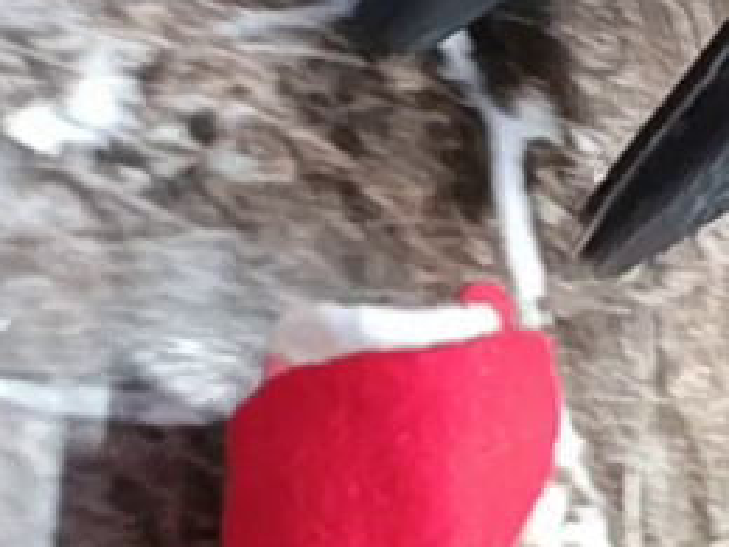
[request] The red fabric at (379, 531) is how far from the camera? Answer in mm. Digits only.
[reply] 82
[request] Give me the direct distance from point (626, 77) to the red fabric at (379, 531). Answer in mm. Digits only.
[reply] 128
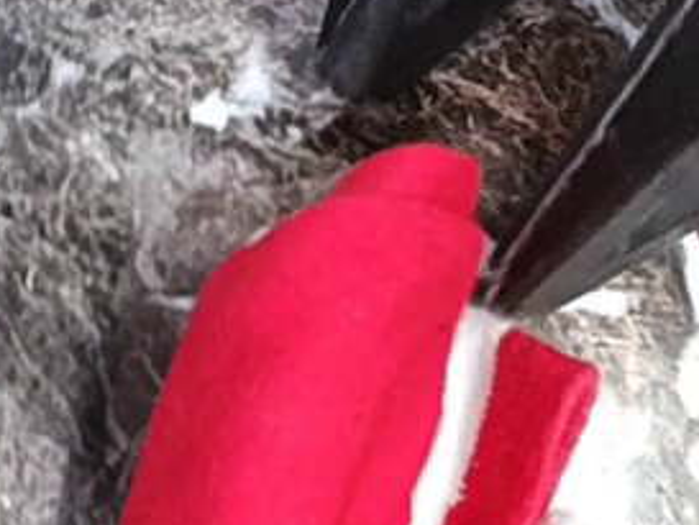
[request] The socks at (300, 441) is how far from the camera? Answer in mm. Digits only.
[reply] 84
[request] Give me the direct distance from point (549, 213) to the socks at (300, 441). Answer in mm. Digits only.
[reply] 40
